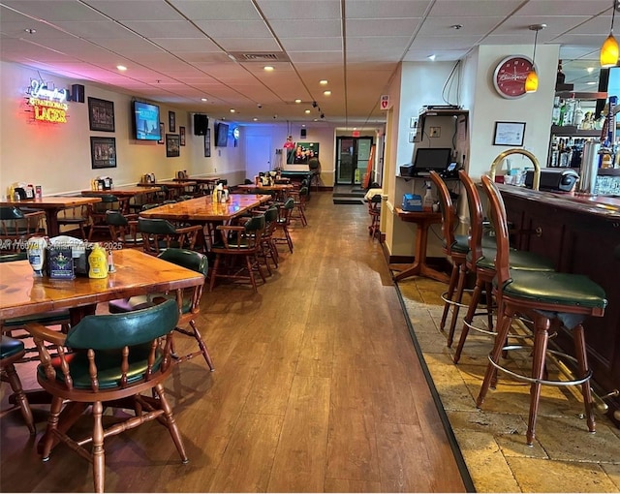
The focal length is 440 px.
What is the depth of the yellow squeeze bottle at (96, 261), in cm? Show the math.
Edges: (97, 243), (98, 279)
True span ≈ 18.1 cm
Span in the image = sqrt((98 - 97)^2 + (279 - 243)^2) = 36 px
Depth = focal length * true span / span in the image = 440 * 18.1 / 36 = 221.2 cm
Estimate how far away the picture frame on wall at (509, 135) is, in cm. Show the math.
Edges: (493, 133), (525, 133)
True span ≈ 33.0 cm
Span in the image = 525 - 493 = 32 px
Depth = focal length * true span / span in the image = 440 * 33.0 / 32 = 453.8 cm
